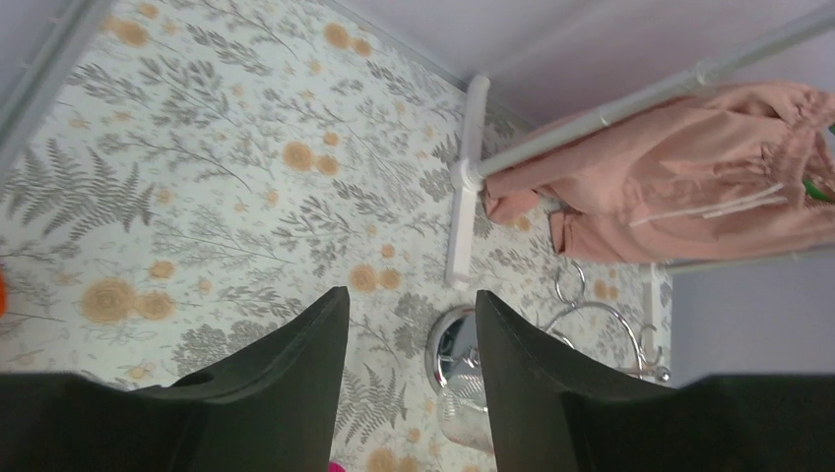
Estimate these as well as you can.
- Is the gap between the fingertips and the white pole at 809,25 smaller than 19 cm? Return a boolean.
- false
